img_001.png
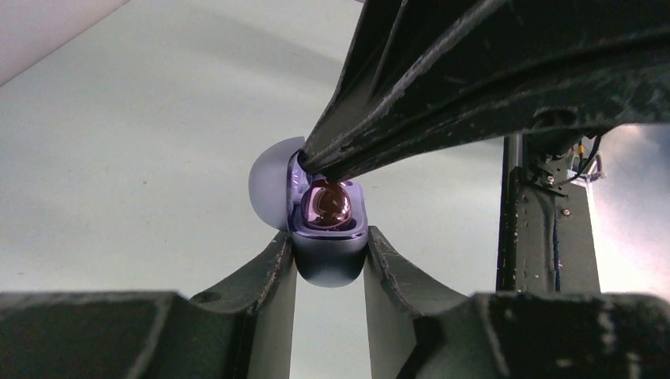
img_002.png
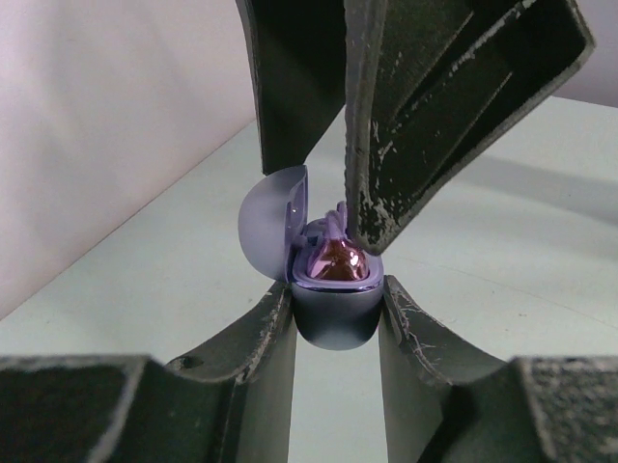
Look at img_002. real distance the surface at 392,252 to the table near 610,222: 10.7 inches
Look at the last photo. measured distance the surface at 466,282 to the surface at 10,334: 20.4 inches
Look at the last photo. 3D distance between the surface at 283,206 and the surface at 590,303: 16.8 inches
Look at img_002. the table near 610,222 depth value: 18.7 inches
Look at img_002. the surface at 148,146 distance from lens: 24.0 inches
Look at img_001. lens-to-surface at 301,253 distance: 4.6 inches
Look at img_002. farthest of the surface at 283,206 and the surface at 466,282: the surface at 466,282
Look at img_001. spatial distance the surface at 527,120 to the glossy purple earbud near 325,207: 2.6 inches
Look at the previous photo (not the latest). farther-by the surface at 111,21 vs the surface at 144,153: 4.9 inches
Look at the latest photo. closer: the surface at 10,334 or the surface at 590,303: the surface at 590,303
